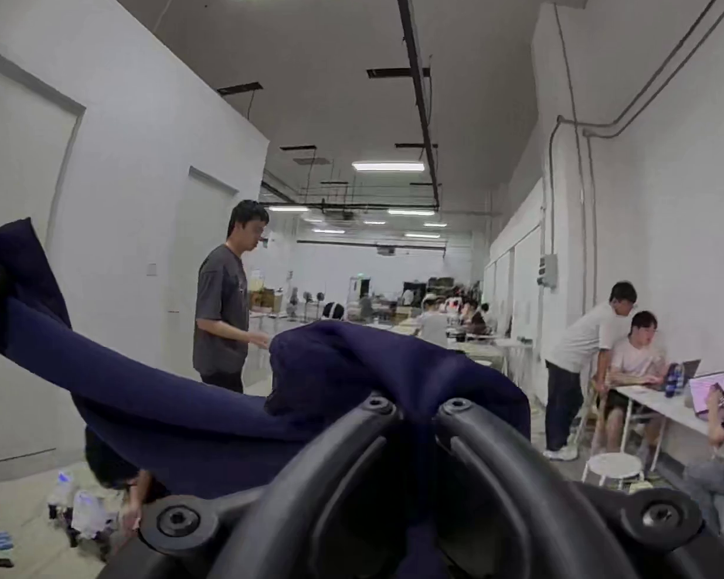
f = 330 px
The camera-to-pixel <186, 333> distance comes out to ten feet.
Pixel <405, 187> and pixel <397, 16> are fifteen feet apart.
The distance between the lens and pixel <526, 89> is sixteen feet.
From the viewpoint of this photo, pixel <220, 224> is eleven feet away.
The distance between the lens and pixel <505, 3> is ten feet.
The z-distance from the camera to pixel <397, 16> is twelve feet.
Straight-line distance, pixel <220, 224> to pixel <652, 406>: thirteen feet.
